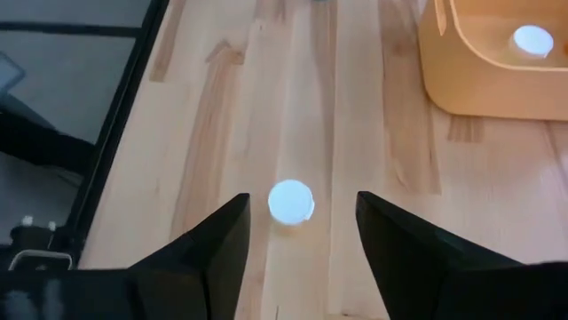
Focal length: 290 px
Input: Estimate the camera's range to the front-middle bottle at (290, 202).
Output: About 16.7 cm from the camera.
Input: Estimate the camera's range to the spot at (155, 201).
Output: About 22.8 cm from the camera.
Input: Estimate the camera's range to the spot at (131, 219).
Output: About 22.3 cm from the camera.
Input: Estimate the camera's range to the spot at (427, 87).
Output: About 25.2 cm from the camera.
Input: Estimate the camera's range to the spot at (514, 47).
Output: About 20.3 cm from the camera.
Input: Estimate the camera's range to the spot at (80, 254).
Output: About 21.2 cm from the camera.
